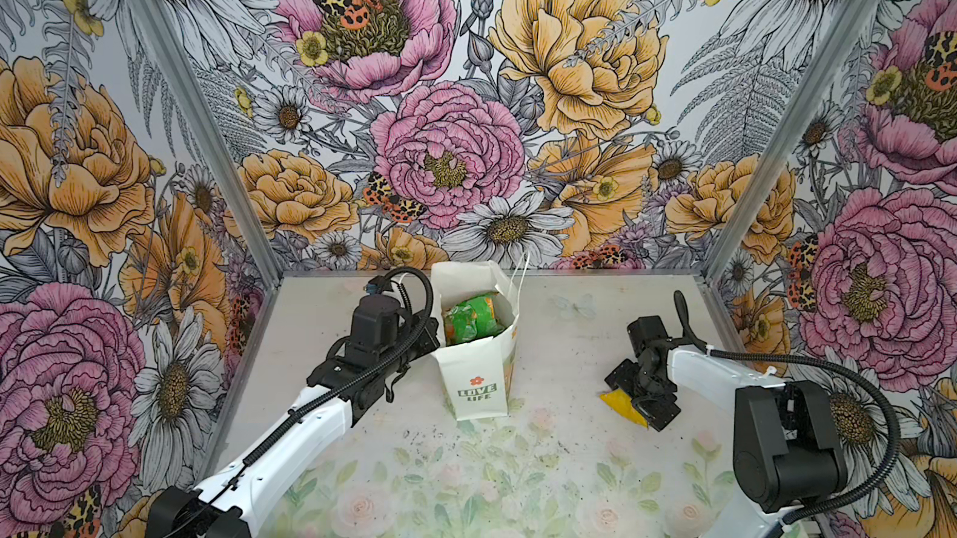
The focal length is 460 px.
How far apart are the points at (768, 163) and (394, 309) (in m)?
0.896
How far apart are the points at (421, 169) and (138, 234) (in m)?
0.555
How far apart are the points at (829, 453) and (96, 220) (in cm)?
100.7
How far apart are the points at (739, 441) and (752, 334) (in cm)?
69.2
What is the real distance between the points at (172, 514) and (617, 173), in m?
1.005
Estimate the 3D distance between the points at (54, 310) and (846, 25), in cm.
131.7
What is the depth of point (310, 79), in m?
0.894
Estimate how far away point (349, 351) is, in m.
0.629
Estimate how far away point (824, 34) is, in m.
0.832
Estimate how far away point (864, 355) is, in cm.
79.9
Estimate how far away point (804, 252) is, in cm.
93.9
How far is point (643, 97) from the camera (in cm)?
92.4
